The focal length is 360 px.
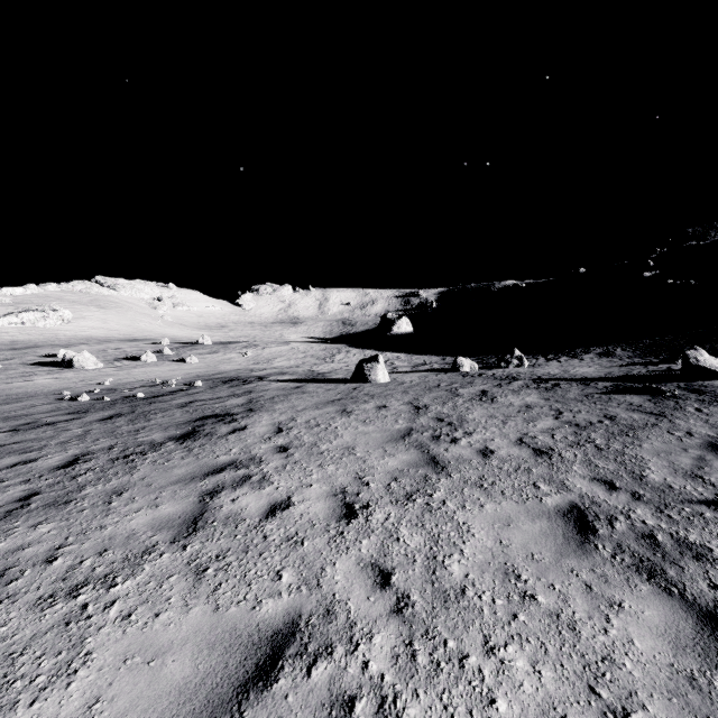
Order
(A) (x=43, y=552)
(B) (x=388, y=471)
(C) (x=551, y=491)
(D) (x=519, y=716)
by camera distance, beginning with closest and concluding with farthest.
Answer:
(D) (x=519, y=716)
(A) (x=43, y=552)
(C) (x=551, y=491)
(B) (x=388, y=471)

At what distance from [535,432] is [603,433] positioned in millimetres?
1346

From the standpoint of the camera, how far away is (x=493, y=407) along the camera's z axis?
10320 mm

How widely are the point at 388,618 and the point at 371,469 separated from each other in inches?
126

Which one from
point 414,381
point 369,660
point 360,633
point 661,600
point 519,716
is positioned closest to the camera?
point 519,716

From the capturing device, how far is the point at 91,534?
466cm

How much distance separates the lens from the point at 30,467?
694 centimetres

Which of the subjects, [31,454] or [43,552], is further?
[31,454]

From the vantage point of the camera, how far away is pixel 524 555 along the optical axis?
4.18 m

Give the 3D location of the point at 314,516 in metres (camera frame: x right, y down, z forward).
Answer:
(-0.62, 2.21, 5.03)

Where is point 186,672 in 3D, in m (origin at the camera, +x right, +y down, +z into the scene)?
(-1.37, 2.50, 2.86)

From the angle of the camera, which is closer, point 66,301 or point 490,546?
point 490,546

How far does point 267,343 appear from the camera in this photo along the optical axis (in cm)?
4319

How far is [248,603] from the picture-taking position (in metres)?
3.54

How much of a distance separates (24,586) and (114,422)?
7311 mm

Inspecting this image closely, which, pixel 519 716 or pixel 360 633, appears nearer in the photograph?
pixel 519 716

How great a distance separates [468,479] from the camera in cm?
601

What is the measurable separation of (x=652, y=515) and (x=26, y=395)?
2134 cm

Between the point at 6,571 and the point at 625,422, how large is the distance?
1108 centimetres

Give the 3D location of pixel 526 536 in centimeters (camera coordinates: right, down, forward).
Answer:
(211, 223, 451)

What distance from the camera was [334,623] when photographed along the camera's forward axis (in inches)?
130

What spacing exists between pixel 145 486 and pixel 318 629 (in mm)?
4225

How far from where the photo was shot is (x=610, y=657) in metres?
2.99
